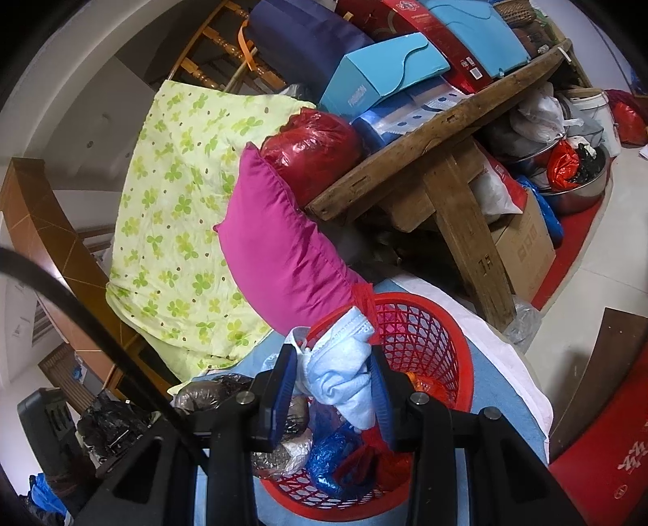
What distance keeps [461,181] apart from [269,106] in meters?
0.519

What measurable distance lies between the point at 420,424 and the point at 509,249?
68.2 centimetres

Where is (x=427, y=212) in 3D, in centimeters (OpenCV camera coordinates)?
(18.6, -13.5, 42.7)

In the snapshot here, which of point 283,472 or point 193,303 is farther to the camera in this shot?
point 193,303

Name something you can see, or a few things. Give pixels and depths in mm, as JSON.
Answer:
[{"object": "bunched light-blue face mask", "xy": [344, 364], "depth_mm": 112}, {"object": "blue crinkled plastic bag", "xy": [328, 457], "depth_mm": 182}]

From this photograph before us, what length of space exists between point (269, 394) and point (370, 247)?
1065 millimetres

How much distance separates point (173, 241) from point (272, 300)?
0.945 metres

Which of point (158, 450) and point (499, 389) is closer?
point (158, 450)

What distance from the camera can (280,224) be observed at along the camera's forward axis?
1.057ft

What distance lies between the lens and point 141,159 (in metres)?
0.918

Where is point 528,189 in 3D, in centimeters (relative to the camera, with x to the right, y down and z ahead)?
(61.4, -29.0, 53.7)

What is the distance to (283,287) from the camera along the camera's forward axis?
1.222 feet

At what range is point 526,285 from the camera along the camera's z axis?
590mm

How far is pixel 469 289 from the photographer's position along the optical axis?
1.660ft

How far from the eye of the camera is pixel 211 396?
0.173m

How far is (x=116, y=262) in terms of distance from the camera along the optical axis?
1025mm

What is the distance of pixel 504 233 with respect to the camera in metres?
0.531

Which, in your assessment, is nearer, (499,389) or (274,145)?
(499,389)
